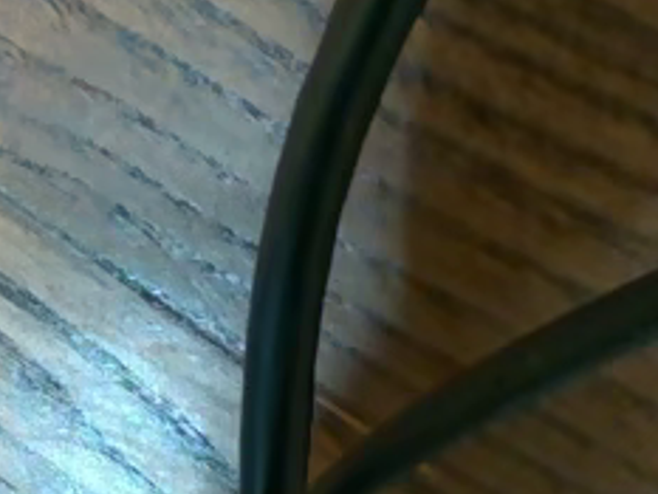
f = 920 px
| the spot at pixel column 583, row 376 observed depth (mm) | 76 |
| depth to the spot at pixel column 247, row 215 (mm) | 78 |
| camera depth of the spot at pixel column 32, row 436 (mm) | 90 |
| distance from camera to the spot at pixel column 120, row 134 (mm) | 78 |
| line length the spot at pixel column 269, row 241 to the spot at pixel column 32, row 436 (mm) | 34 |
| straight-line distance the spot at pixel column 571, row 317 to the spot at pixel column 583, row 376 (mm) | 5 |
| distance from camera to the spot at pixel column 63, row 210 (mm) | 81 |
